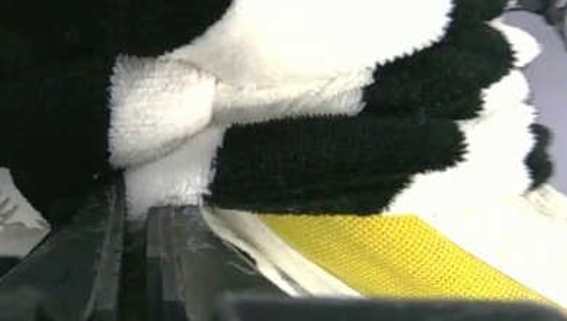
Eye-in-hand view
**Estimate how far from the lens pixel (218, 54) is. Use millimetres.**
112 millimetres.

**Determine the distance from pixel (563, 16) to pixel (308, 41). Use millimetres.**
827 millimetres.

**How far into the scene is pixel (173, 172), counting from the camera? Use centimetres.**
12.1 centimetres.

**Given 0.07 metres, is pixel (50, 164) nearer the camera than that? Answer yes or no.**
No.

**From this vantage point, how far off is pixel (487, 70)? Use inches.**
6.2 inches.

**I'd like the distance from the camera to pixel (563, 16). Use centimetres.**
85.5 centimetres.

